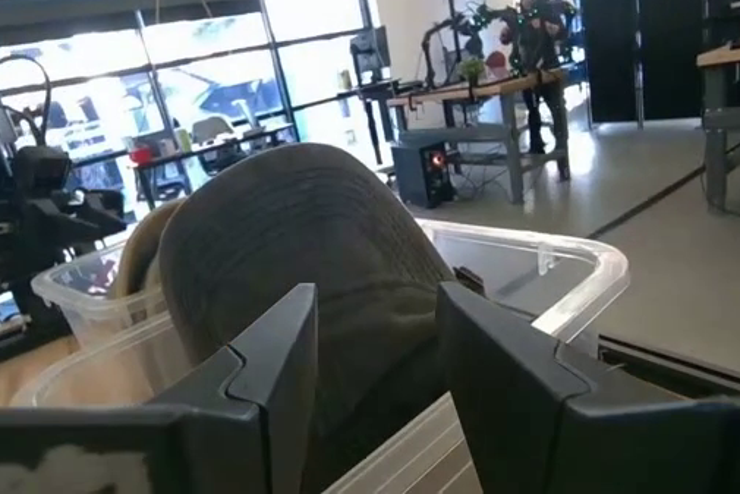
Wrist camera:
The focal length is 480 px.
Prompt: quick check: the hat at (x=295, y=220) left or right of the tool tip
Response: From what I can see, left.

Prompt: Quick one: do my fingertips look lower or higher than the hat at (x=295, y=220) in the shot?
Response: The fingertips are lower in the shot.

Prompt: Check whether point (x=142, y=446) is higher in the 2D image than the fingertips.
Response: No.

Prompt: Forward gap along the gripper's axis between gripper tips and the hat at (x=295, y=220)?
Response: 0.121 m ahead.

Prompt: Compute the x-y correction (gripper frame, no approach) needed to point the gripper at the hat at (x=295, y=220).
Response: It's 0.034 m to the left and 0.020 m down.

